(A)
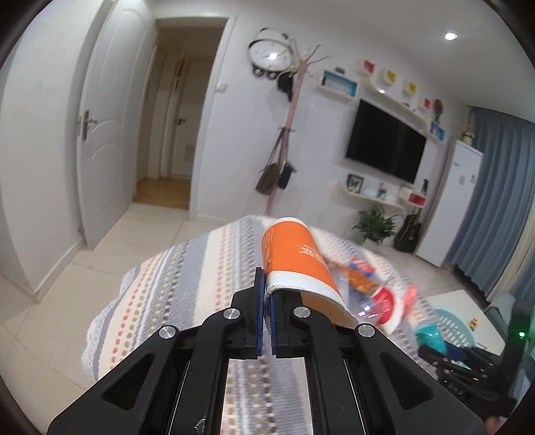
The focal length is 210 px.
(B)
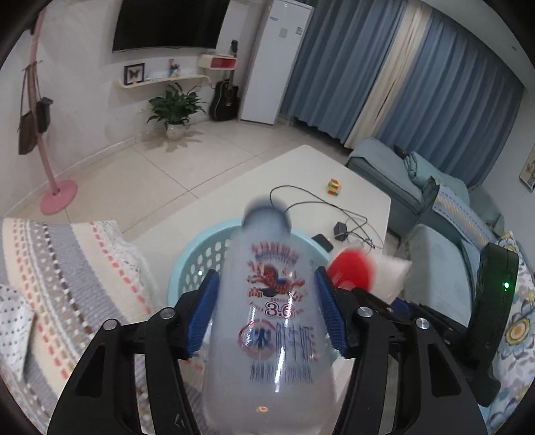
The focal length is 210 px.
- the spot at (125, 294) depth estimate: 15 centimetres
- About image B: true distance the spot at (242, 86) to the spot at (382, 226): 227 centimetres
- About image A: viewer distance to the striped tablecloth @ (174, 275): 30 centimetres
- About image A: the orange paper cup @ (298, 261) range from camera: 12 centimetres
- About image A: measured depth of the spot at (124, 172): 164 centimetres
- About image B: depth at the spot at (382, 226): 89 centimetres
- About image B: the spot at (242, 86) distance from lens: 212 centimetres
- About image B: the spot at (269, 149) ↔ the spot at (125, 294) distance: 198 centimetres
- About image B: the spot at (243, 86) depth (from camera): 212 centimetres
